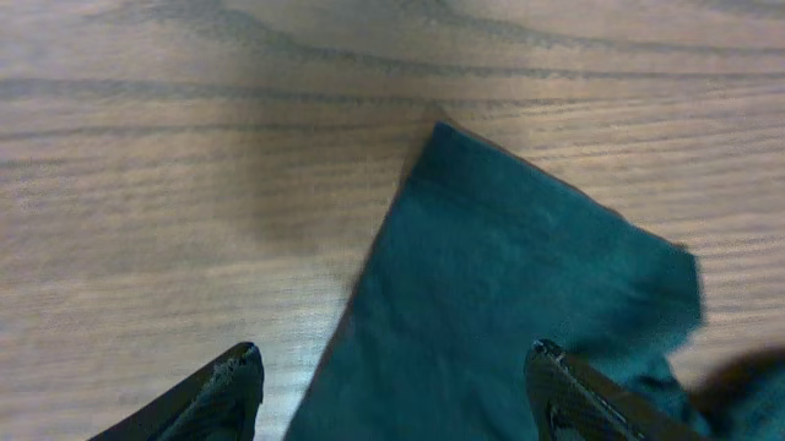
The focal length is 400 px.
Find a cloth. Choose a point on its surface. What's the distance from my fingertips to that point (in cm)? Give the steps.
Where the fingertips would meet: at (390, 362), depth: about 9.5 cm
Cloth: at (508, 265), depth: about 17.2 cm
Forward = object depth - fingertip depth = 17.2 - 9.5 = 7.7 cm
Right of the fingertips: about 5.0 cm
Down from the fingertips: about -1.5 cm
Distance = sqrt(forward^2 + right^2 + down^2) = sqrt(7.7^2 + 5.0^2 + (-1.5)^2) = 9.3 cm
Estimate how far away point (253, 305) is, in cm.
16.7
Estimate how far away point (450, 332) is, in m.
0.17
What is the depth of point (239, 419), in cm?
8.4
